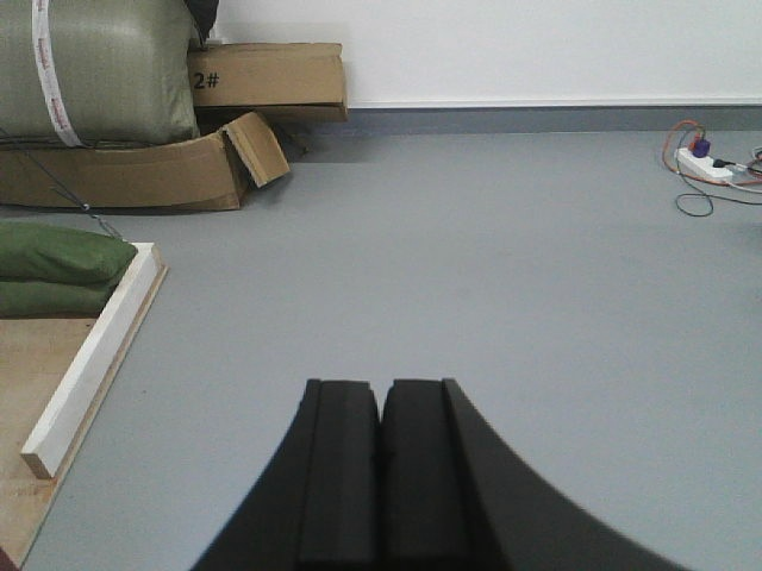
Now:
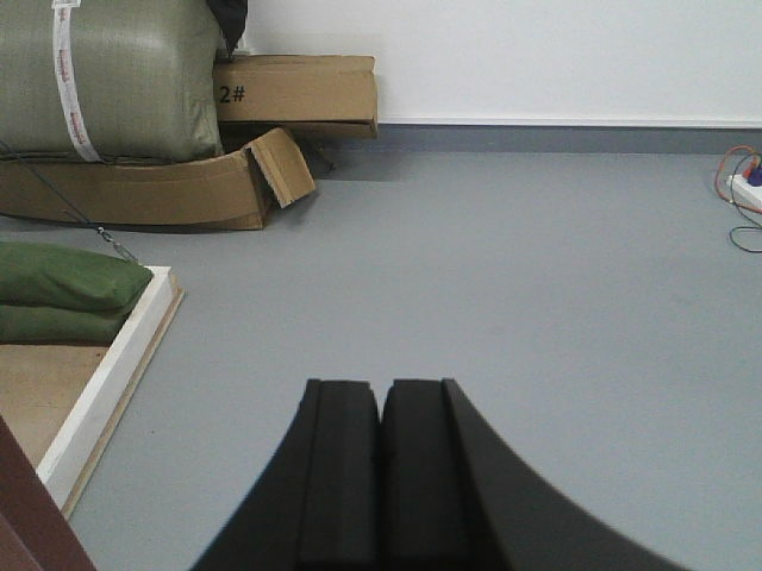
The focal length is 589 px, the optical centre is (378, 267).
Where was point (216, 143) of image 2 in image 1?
[192, 126]
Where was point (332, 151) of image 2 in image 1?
[305, 136]
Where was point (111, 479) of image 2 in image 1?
[107, 433]
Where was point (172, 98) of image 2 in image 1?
[149, 83]
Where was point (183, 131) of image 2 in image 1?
[161, 115]
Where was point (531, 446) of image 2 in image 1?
[494, 388]
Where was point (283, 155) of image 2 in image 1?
[258, 137]
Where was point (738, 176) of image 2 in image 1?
[684, 149]
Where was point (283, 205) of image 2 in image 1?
[260, 184]
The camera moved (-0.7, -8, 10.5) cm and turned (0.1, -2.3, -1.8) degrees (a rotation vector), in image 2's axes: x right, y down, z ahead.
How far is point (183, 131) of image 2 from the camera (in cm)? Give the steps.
Match in image 1: (161, 115)
Lens distortion: small
With the camera's turn undone = (161, 115) rotated by (-0.1, 2.3, 1.8) degrees = (192, 112)
Shift in y = 112 - 131 = -19 px
Pixels from centre = 112 - 267 = -155 px
Depth = (focal length * move down - pixels from centre * move ahead) / shift = (589 * (-8) - (-155) * 10.5) / (-19) = (-4712 - (-1627.5)) / (-19) = -3084.5 / (-19) = 162.3 cm
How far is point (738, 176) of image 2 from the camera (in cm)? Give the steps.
Match in image 1: (684, 149)
Lens distortion: small
With the camera's turn undone = (684, 149) rotated by (-0.1, 2.3, 1.8) degrees = (718, 158)
Shift in x = 718 - 738 = -20 px
Pixels from centre = 718 - 378 = 340 px
Depth = (focal length * move right - pixels from centre * move ahead) / shift = (589 * (-0.7) - 340 * 10.5) / (-20) = (-412.3 - 3570) / (-20) = -3982.3 / (-20) = 199.1 cm
